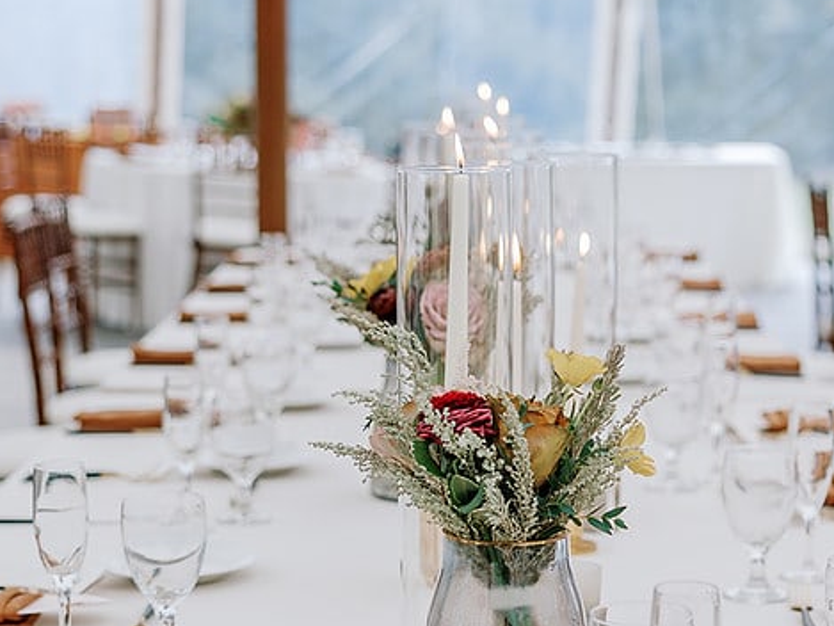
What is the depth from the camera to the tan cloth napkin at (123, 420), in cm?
322.3
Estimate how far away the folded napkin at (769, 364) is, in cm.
389.1
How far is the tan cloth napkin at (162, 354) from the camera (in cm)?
389.5
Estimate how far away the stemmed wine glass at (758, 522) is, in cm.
218.2
